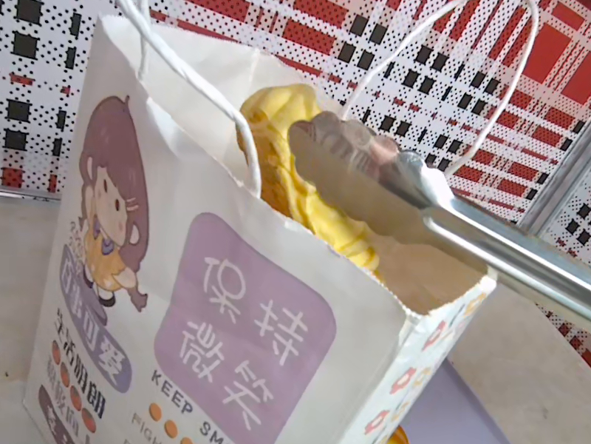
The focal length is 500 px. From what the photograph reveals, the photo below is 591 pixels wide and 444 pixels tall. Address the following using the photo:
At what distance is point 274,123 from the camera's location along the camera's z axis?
237mm

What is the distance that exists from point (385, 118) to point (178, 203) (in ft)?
1.86

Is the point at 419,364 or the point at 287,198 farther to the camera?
the point at 287,198

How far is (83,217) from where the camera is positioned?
26.6 centimetres

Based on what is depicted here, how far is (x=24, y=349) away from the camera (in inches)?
16.57

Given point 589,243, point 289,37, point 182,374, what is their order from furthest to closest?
point 589,243, point 289,37, point 182,374

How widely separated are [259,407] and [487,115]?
69.6 cm

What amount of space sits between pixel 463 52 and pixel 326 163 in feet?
1.84

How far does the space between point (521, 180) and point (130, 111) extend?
82.2 centimetres

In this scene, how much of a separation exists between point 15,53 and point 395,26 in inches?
16.72

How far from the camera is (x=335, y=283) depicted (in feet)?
0.59

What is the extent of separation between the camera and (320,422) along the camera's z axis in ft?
0.65

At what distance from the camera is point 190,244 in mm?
211

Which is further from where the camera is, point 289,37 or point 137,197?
point 289,37

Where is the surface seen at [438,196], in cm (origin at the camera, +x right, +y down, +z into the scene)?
(6.4, -1.0, 21.4)

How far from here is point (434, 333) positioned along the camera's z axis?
0.633ft

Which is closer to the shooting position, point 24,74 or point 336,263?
point 336,263

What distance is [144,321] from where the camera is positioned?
24.2 centimetres

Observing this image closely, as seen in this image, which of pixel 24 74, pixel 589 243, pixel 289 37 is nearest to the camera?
pixel 24 74

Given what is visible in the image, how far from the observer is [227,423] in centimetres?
22.4

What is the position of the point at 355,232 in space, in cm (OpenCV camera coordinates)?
(3.0, 0.6, 23.6)

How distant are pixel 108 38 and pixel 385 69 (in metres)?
0.51

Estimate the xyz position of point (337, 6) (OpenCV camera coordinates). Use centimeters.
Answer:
(5.5, -23.5, 61.1)
